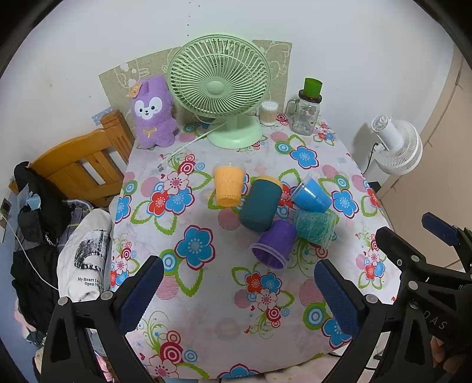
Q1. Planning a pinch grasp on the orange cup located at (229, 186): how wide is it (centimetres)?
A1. 6.1

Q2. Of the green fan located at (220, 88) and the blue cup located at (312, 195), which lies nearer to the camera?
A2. green fan

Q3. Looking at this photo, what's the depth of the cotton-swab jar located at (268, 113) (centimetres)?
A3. 52.3

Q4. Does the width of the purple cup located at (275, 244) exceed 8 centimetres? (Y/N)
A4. N

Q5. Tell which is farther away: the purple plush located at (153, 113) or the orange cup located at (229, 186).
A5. purple plush

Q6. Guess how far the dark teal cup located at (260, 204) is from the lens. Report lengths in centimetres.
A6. 35.5

